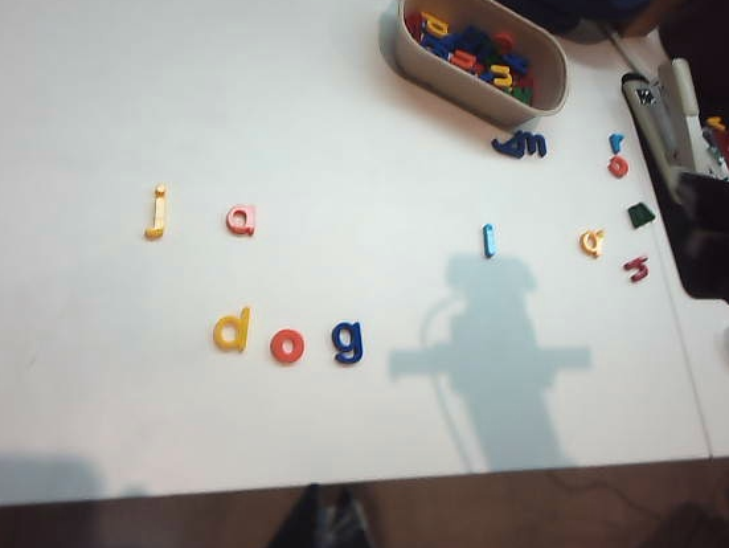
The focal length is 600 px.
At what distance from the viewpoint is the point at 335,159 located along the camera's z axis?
52.5cm

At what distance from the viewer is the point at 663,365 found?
1.896ft

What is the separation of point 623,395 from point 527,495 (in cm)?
72.4

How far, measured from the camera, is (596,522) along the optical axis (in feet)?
4.029

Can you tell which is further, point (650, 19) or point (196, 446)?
point (650, 19)

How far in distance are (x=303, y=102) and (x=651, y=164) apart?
0.412 m

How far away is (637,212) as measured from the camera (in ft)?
2.088

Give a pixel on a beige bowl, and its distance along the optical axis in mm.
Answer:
[479,95], 576 mm

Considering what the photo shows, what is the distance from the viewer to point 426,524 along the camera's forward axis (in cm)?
109.7

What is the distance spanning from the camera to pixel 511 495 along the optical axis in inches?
46.28

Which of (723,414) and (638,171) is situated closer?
(723,414)

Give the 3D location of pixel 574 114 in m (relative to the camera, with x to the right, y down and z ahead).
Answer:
(0.235, -0.178, 0.663)

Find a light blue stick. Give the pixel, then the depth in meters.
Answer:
(487,238), 0.550 meters

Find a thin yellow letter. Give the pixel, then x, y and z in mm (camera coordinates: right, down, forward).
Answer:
[158,212], at (-151, -45, 446)

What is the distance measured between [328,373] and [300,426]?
0.044m

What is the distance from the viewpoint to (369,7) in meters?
0.605

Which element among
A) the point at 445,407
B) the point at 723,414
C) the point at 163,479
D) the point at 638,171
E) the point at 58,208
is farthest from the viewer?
the point at 638,171

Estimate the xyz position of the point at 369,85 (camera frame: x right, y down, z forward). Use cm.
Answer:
(0.5, -17.9, 56.9)

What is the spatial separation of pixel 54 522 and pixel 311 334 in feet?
2.186

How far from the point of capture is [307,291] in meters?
0.470
